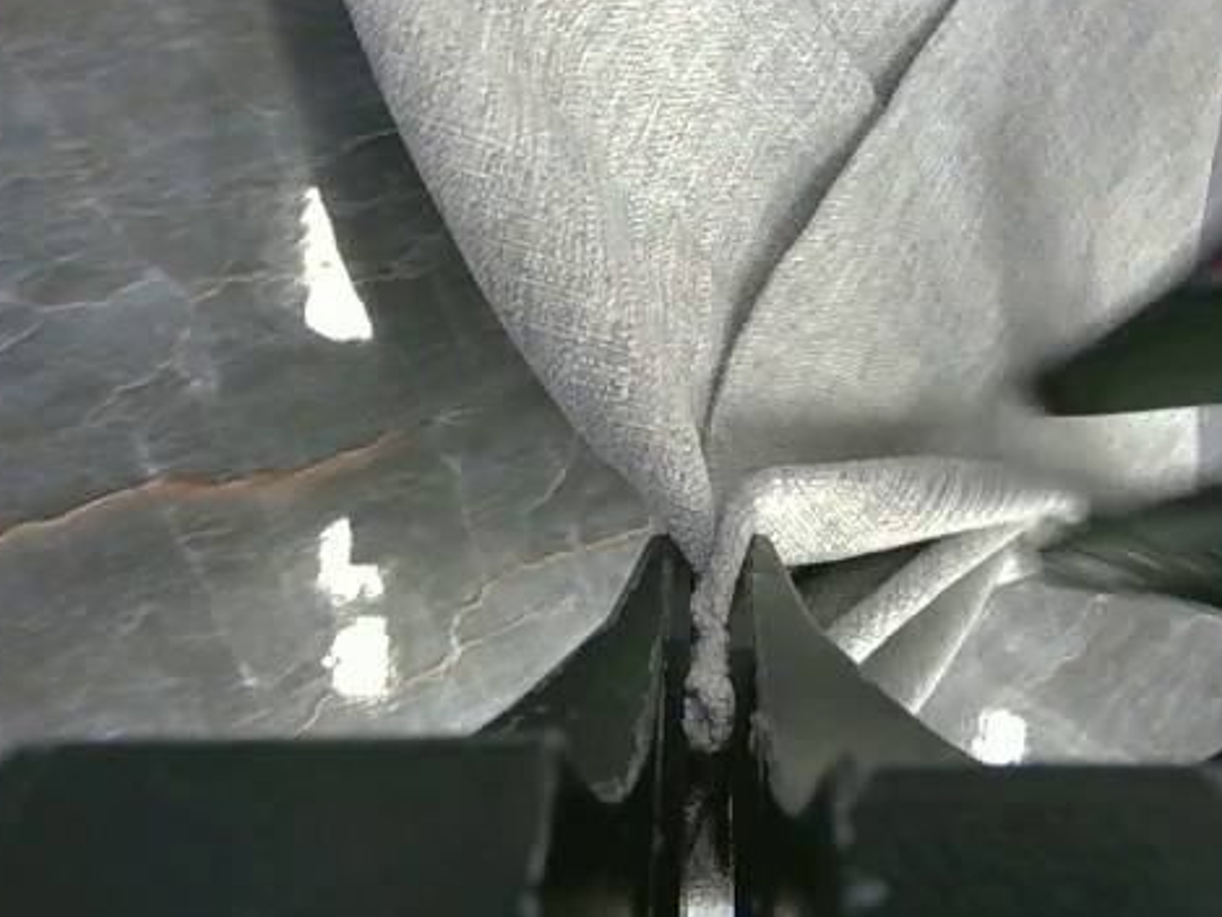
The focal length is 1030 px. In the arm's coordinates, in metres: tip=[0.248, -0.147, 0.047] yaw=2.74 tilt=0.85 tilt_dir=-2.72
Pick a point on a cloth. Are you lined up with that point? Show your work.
Cloth: at (806, 113)
Going straight down, the gripper lands at: (572, 483)
Offset right in the picture ≈ 0.050 m
Offset up in the picture ≈ 0.062 m
Picture right, in the arm's axes = (cos(yaw), sin(yaw)) = (cos(2.74), sin(2.74)) = (-0.920, 0.391)
Picture up, in the arm's axes = (-sin(yaw), cos(yaw)) = (-0.391, -0.920)
Move = offset right × picture right + offset up × picture up = 0.050 × (-0.920, 0.391) + 0.062 × (-0.391, -0.920) = (-0.070, -0.037) m
Goal = tip + move = (0.248, -0.147) + (-0.070, -0.037) = (0.178, -0.184) m
Distance to move = √((-0.070)² + (-0.037)²) = 0.079 m
Lined up (within 0.02 m)? 0.079 ≥ 0.02, so no
